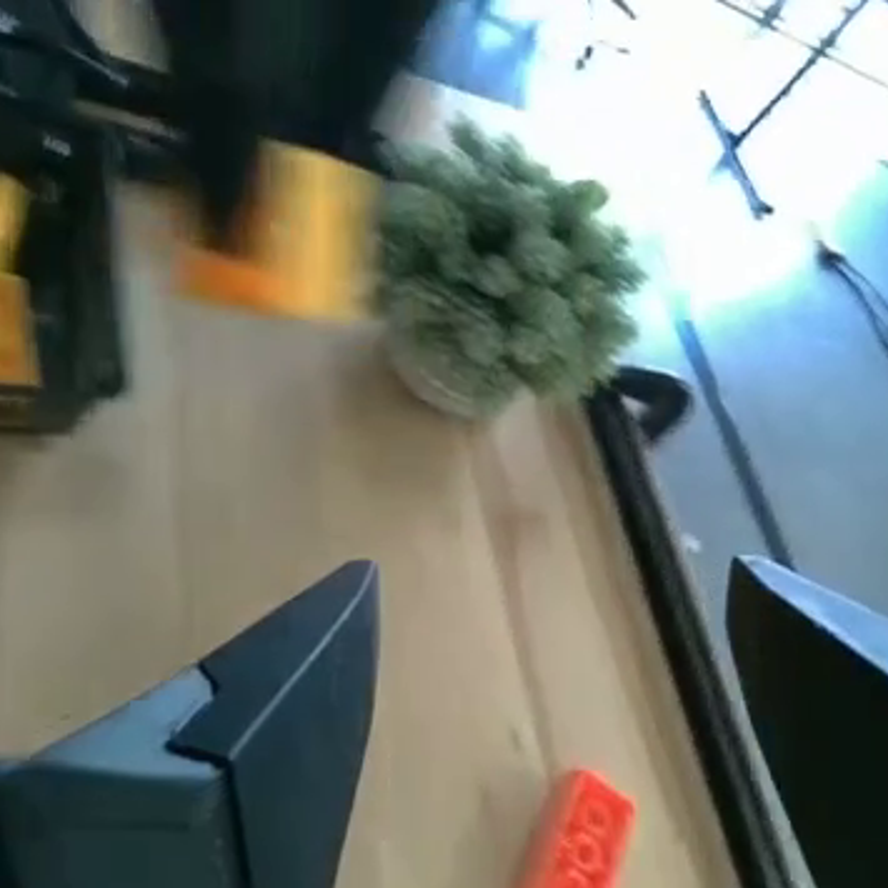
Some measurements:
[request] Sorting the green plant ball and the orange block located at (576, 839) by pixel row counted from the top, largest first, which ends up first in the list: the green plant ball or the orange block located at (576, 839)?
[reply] The orange block
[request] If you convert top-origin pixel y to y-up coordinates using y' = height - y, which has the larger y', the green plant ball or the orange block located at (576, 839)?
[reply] The green plant ball
